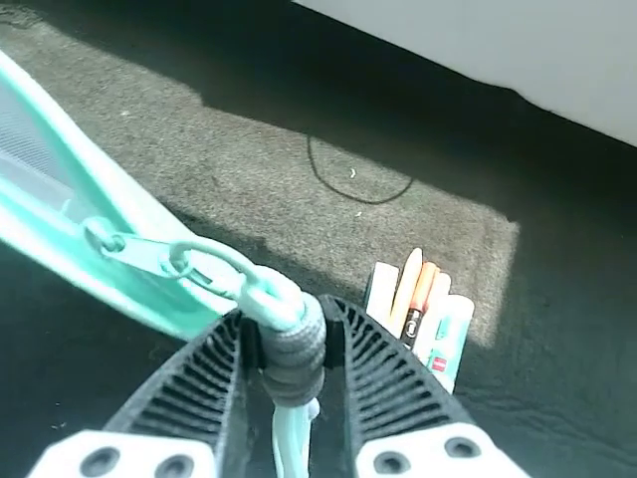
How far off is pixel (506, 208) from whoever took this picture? 15.4 in
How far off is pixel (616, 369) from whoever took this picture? 13.5 in
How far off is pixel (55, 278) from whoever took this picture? 12.0 in
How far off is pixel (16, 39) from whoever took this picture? 14.8 in
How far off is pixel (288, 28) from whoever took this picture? 17.0 in
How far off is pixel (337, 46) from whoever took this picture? 17.1 in
